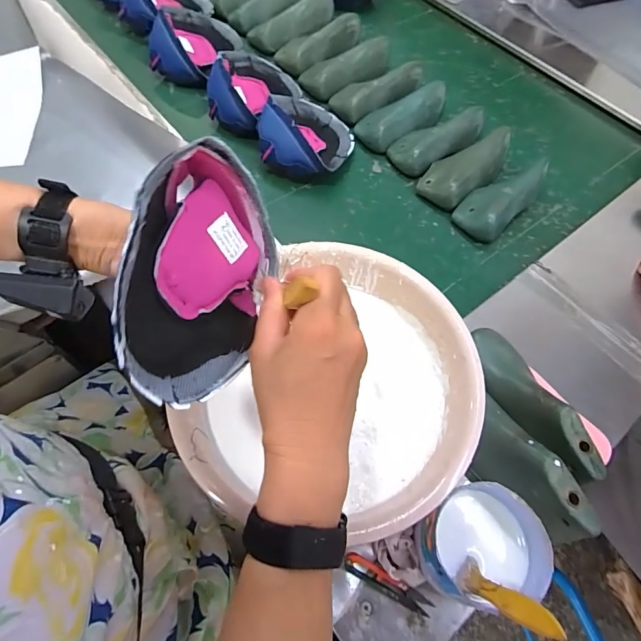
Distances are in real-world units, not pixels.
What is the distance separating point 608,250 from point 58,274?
0.798m

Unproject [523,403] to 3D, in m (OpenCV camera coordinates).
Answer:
(0.237, 0.097, 0.481)

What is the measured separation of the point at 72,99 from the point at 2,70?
0.564 feet

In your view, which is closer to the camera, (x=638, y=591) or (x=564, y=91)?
(x=638, y=591)

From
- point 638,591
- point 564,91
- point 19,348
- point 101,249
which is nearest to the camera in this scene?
point 101,249

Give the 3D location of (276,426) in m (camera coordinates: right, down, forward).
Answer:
(-0.027, 0.064, 0.251)

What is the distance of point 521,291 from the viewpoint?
630mm

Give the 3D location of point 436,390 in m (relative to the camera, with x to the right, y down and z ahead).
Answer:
(0.131, 0.080, 0.468)

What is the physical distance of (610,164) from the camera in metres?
0.827

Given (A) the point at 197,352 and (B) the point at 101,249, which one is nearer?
(A) the point at 197,352

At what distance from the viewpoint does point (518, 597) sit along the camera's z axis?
334 mm

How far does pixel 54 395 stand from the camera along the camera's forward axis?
0.542 metres

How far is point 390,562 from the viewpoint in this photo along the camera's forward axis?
0.416 meters

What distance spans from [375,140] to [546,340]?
475 millimetres

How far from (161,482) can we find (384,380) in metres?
0.293

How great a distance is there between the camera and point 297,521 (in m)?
0.229

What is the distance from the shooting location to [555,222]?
29.17 inches

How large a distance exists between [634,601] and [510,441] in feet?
1.425

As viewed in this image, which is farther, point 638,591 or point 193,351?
point 638,591

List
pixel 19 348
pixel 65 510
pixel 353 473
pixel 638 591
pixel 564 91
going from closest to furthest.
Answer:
pixel 65 510
pixel 353 473
pixel 19 348
pixel 638 591
pixel 564 91

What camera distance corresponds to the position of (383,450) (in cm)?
43.3

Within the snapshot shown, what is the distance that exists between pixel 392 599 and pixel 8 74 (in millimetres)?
1084

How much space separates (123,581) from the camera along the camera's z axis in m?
0.307
